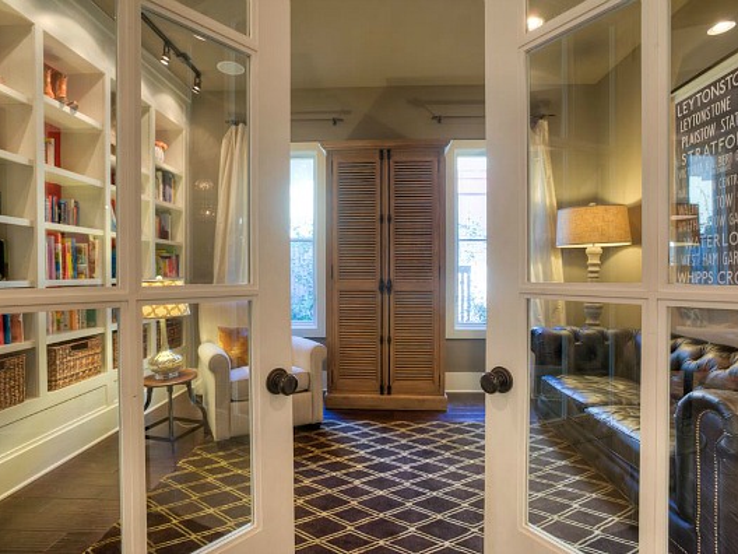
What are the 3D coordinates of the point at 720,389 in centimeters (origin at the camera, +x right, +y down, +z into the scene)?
(68, 22, 84)

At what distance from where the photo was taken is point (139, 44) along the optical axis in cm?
80

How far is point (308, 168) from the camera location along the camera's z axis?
15.7 feet

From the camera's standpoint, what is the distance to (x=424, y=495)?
2357 mm

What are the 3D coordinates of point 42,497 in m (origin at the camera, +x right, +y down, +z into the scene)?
(-0.83, 0.56, 1.08)

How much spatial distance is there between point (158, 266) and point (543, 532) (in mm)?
1011

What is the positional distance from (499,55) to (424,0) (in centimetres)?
247

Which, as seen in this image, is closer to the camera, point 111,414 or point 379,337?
point 111,414

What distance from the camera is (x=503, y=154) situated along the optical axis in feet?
3.29

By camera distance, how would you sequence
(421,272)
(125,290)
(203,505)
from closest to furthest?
1. (125,290)
2. (203,505)
3. (421,272)

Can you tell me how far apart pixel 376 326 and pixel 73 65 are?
3241mm

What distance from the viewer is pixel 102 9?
2.60ft

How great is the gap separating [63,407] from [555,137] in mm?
1419

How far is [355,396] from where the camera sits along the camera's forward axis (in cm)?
388

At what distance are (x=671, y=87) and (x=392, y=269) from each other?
3.14 meters

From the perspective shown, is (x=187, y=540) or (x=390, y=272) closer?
(x=187, y=540)

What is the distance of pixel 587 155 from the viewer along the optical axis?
103cm

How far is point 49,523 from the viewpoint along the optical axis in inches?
41.9

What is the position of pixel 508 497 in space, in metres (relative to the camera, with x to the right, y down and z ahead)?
(0.32, 0.51, 1.00)

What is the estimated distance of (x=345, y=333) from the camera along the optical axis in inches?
154

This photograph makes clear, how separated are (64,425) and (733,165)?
165cm

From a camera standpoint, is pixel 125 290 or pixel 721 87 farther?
pixel 721 87

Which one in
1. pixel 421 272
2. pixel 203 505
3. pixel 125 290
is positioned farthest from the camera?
pixel 421 272
